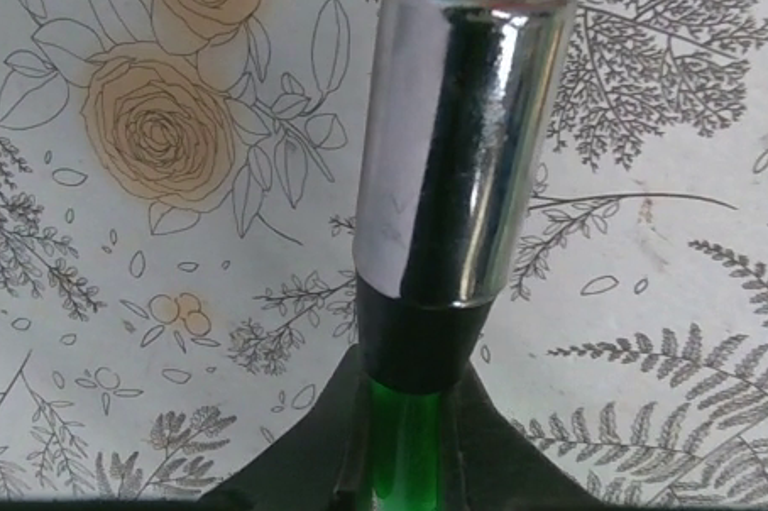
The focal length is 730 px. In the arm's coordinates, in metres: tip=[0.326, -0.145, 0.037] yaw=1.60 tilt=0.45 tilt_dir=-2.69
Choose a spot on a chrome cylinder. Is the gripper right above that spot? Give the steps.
Chrome cylinder: at (474, 24)
Going straight down, the gripper lands at: (436, 288)
Gap right in the image ≈ 0.016 m
Gap up in the image ≈ 0.074 m
Image right, in the arm's axes = (cos(yaw), sin(yaw)) = (cos(1.60), sin(1.60)) = (-0.029, 1.000)
Image up, in the arm's axes = (-sin(yaw), cos(yaw)) = (-1.000, -0.029)
Move = gap right × image right + gap up × image up = 0.016 × (-0.029, 1.000) + 0.074 × (-1.000, -0.029) = (-0.074, 0.014) m
Target = tip + move = (0.326, -0.145) + (-0.074, 0.014) = (0.252, -0.131) m
Distance to move = √((-0.074)² + 0.014²) = 0.075 m
Lined up (within 0.02 m)? 0.075 ≥ 0.02, so no
